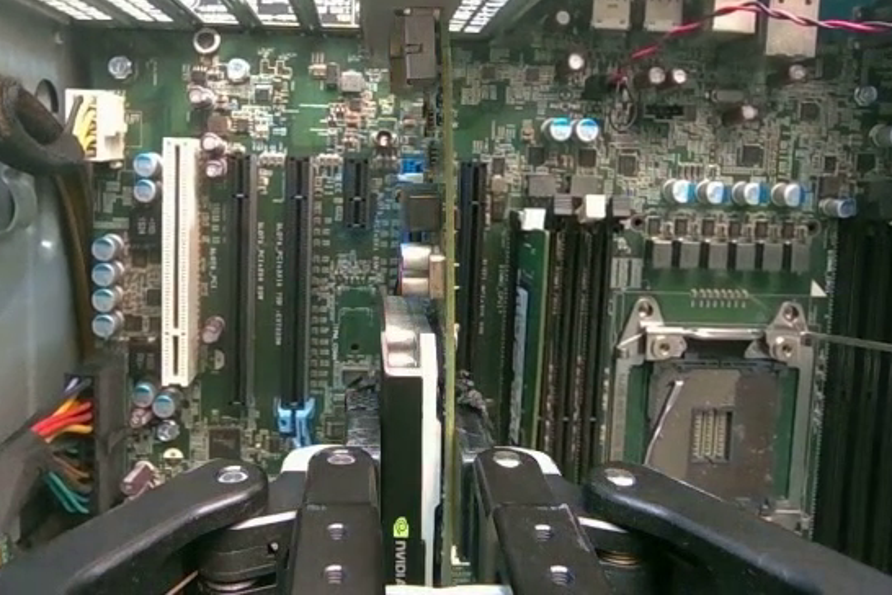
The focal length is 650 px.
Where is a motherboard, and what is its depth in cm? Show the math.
Location: (651, 206)
Opposite edges: (95, 211), (832, 273)
Apparent size = √((832 - 95)² + (273 - 211)²) = 740 px
True size ≈ 27.3 cm
Depth = focal length · true size / apparent size = 650 · 27.3 / 740 = 24.0 cm
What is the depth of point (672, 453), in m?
0.240
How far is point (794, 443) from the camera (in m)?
0.243
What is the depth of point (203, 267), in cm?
23.2
